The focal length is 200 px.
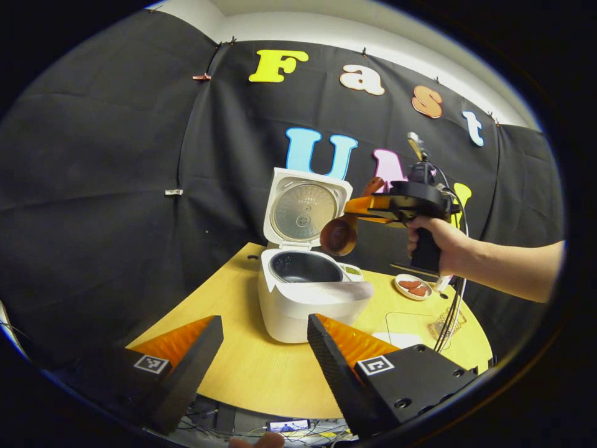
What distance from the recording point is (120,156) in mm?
453

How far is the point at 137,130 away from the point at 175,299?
3.459ft

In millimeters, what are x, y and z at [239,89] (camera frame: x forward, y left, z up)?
(743, 250, 767)

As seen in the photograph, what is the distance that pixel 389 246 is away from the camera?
3.031 ft

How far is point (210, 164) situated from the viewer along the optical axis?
0.848 m

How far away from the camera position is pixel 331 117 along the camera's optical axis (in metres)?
0.791

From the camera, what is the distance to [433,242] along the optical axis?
245 mm

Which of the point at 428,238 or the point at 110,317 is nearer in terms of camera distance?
the point at 428,238

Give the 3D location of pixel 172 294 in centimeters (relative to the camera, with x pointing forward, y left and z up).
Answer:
(90.3, 70.3, -46.1)

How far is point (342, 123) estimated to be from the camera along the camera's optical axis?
79.8 centimetres

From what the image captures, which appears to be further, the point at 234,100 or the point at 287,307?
the point at 234,100

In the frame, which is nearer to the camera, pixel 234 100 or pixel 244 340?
pixel 244 340

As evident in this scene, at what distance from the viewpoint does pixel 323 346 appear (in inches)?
3.99

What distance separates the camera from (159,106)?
0.525 meters

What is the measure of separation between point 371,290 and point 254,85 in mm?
1062

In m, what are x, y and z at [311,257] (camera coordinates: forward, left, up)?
(0.601, -0.043, -0.117)

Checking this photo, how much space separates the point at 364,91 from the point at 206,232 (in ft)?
3.830

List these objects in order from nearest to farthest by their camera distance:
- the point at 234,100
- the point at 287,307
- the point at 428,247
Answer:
the point at 428,247 → the point at 287,307 → the point at 234,100

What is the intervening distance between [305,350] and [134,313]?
85.7 centimetres

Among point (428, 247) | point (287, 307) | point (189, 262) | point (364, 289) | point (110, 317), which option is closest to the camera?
point (428, 247)

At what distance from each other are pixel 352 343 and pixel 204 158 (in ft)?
3.210

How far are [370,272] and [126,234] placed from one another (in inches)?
42.74

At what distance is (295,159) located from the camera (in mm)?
857
